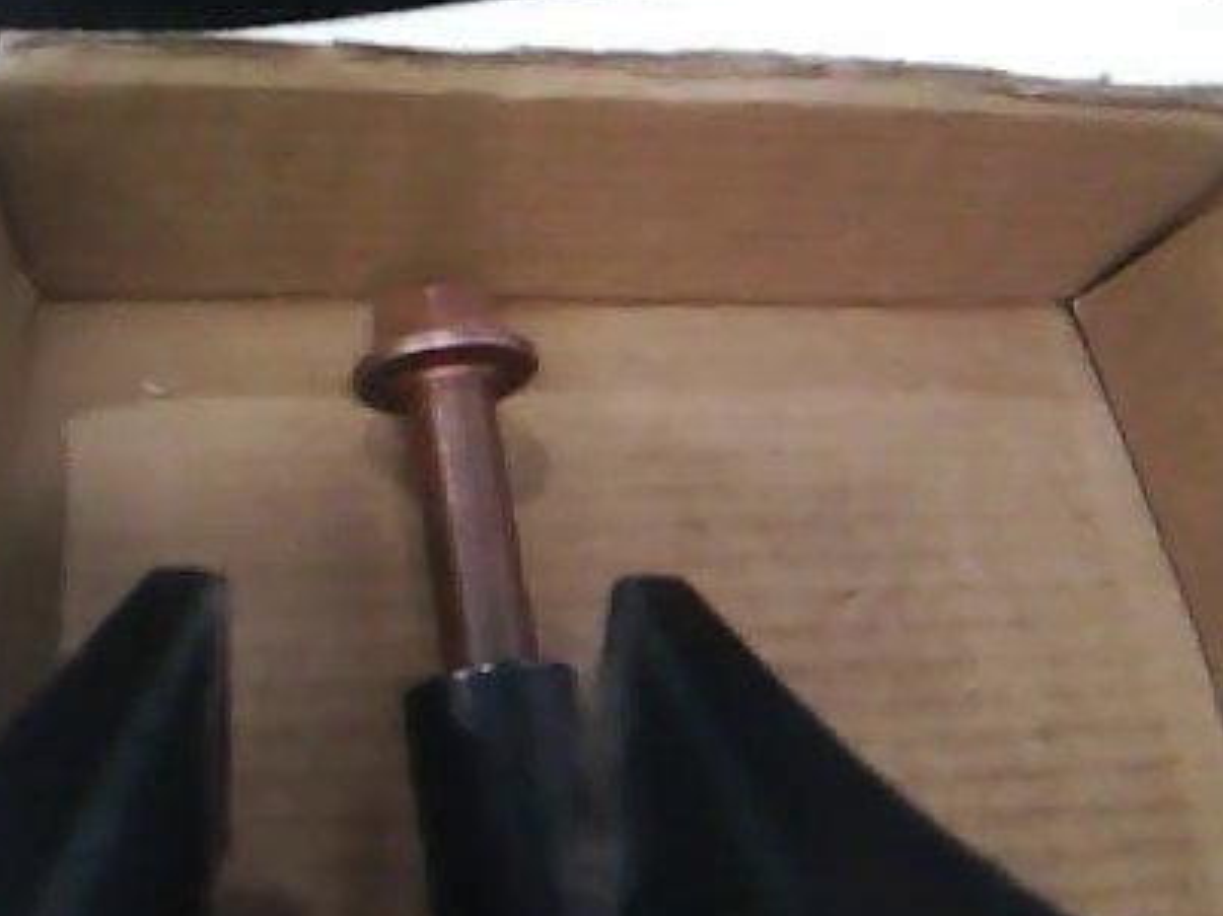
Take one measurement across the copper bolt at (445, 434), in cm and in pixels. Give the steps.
Actual size ≈ 4.0 cm
Opposite edges: (445, 284), (445, 661)
Size in pixels = 661 − 284 = 377 px
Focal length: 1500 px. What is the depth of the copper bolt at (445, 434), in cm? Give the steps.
Depth = focal length × actual size / size in pixels = 1500 × 4.0 / 377 = 15.9 cm
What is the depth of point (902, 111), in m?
0.16
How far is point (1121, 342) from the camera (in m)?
0.19
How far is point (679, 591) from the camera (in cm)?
11.4
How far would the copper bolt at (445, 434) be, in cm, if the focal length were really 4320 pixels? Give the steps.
Depth = focal length × actual size / size in pixels = 4320 × 4.0 / 377 = 45.8 cm
